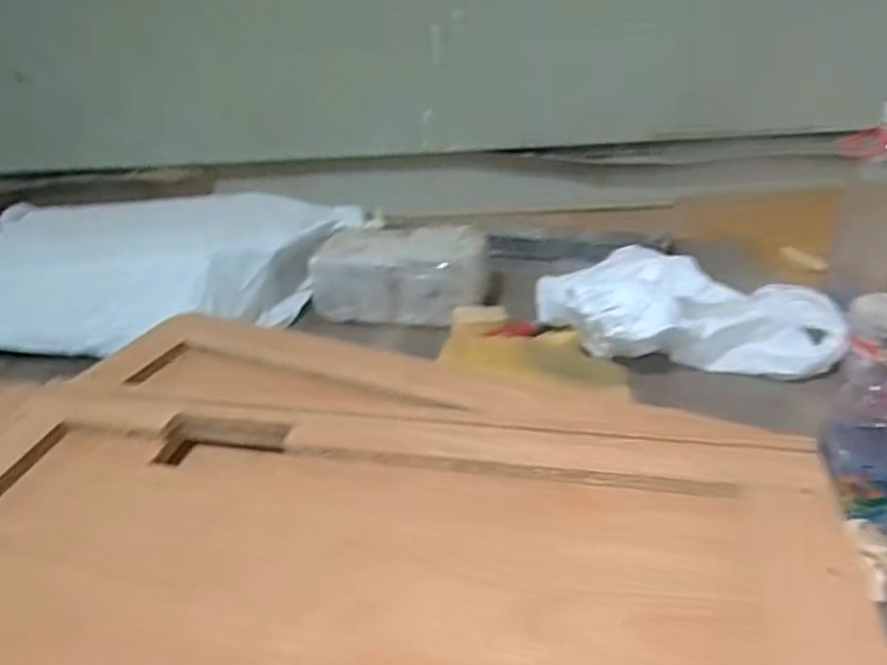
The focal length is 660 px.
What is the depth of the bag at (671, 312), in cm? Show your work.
Endpoints: (535, 290), (847, 332)
Physical span ~ 36.8 cm
Span in pixels = sqrt((847 - 535)**2 + (332 - 290)**2) = 315 px
Distance from the camera = focal length * physical span / span in pixels = 660 * 36.8 / 315 = 77.1 cm
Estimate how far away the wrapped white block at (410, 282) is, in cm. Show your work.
Endpoints: (309, 275), (488, 275)
Physical span ~ 25.0 cm
Span in pixels = 488 - 309 = 179 px
Distance from the camera = focal length * physical span / span in pixels = 660 * 25.0 / 179 = 92.2 cm
